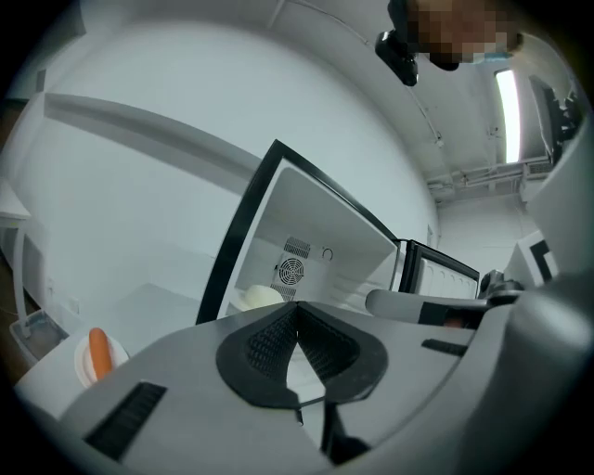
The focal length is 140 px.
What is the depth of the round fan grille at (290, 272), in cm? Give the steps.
True size ≈ 7.9 cm
Edge pixels: (290, 258), (290, 284)
Size in the image = 284 - 258 = 26 px
Depth = focal length * true size / size in the image = 140 * 7.9 / 26 = 42.5 cm
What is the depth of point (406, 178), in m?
1.33
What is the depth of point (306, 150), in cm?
69.5
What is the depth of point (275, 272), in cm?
39.1
